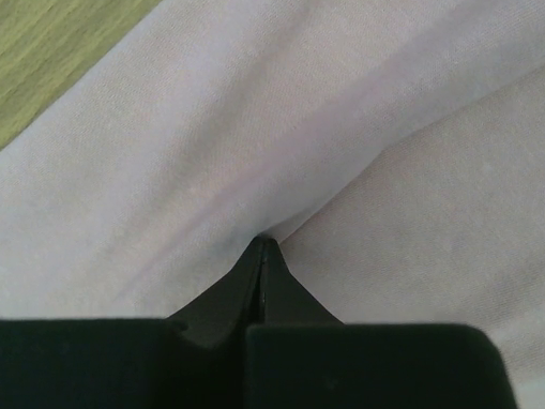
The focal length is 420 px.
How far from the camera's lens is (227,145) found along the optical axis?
146mm

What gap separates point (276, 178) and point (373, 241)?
0.039 metres

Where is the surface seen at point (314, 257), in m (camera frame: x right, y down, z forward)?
(0.015, 0.019, 0.149)

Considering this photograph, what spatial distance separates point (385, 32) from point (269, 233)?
0.250 feet

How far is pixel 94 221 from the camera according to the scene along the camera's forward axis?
17.1 centimetres

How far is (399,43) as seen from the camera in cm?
12.2

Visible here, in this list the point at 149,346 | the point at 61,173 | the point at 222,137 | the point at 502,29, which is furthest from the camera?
the point at 61,173

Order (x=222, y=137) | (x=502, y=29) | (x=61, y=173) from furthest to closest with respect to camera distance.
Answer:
1. (x=61, y=173)
2. (x=222, y=137)
3. (x=502, y=29)

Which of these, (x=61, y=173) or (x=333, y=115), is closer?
(x=333, y=115)

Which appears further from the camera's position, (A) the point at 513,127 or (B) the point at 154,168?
(B) the point at 154,168

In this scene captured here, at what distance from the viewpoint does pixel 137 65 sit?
0.148 m

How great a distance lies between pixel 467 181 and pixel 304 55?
64mm

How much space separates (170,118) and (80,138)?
0.131ft

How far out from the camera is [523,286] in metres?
0.134

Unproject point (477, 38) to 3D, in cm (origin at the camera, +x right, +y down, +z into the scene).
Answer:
(5.8, -4.7, 11.6)

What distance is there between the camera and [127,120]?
155 millimetres

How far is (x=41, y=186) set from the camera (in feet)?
0.571

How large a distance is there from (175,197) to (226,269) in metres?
0.033

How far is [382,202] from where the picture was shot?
0.137 meters

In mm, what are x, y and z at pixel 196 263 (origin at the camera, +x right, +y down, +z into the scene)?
(-29, 23, 162)

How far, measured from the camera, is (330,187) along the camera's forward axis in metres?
0.140

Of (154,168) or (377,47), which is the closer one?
(377,47)

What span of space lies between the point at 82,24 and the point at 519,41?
14.3 centimetres
